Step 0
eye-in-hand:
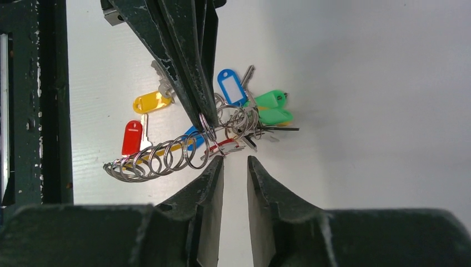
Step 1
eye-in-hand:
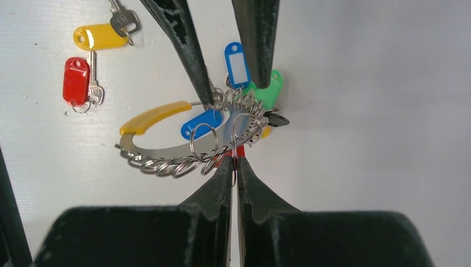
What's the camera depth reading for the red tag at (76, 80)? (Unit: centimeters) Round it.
23 centimeters
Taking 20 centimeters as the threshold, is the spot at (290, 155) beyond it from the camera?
Yes
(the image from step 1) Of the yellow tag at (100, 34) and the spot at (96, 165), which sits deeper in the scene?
The spot at (96, 165)
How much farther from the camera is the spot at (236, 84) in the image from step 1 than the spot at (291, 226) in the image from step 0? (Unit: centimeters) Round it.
21 centimeters
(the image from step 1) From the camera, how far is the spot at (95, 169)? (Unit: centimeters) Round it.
27 centimeters
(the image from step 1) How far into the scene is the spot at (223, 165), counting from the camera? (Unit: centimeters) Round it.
13 centimeters
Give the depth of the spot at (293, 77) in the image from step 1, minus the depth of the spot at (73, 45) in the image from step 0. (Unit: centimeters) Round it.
-4 centimeters
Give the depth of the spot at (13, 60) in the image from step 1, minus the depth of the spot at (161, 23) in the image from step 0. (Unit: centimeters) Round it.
11 centimeters
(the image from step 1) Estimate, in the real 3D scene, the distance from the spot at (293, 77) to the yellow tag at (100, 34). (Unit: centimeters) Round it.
20 centimeters
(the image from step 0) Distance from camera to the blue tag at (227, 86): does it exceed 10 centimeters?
Yes
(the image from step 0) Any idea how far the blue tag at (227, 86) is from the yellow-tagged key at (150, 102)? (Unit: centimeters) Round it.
10 centimeters
